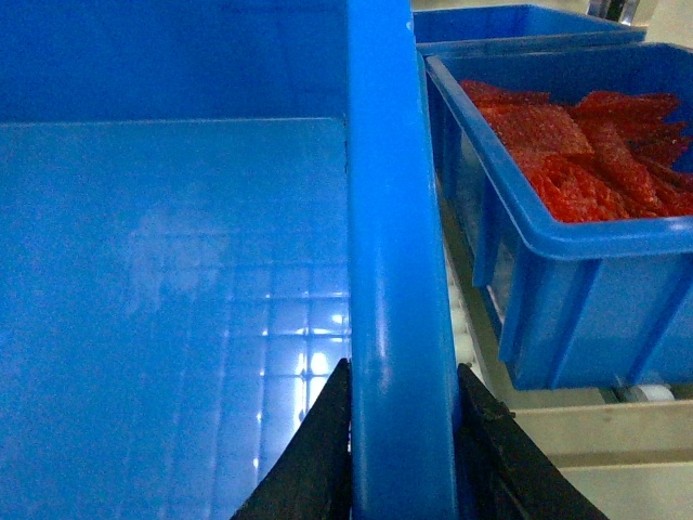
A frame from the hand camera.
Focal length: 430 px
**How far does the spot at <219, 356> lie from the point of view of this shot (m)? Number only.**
0.227

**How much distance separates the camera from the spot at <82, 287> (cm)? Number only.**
24.8

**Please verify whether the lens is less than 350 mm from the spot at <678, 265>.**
yes

